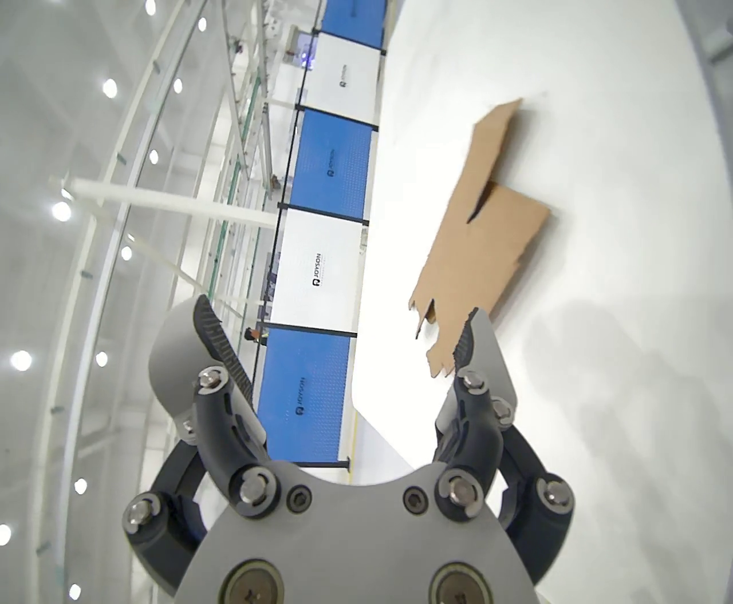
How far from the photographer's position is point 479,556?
0.165 ft

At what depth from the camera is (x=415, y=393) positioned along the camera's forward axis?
1.073ft

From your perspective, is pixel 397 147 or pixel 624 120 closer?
pixel 624 120

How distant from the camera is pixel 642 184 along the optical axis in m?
0.125

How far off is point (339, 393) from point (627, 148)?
9.665ft

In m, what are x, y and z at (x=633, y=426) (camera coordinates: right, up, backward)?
(0.128, -0.054, -0.117)

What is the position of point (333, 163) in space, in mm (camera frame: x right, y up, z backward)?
(-289, 1822, -3377)

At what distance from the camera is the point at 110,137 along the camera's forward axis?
3759 millimetres

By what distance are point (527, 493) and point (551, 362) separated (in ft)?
0.392

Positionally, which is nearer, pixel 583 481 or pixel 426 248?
pixel 583 481

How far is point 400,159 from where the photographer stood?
51.6 centimetres

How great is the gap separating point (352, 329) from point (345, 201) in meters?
1.560

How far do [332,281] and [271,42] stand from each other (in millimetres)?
6079

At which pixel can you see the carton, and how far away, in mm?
(478, 240), 228 mm

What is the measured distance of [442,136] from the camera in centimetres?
35.3

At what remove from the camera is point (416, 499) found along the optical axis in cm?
6.1

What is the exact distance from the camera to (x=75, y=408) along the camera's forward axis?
10.421ft

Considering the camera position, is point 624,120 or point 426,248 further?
point 426,248
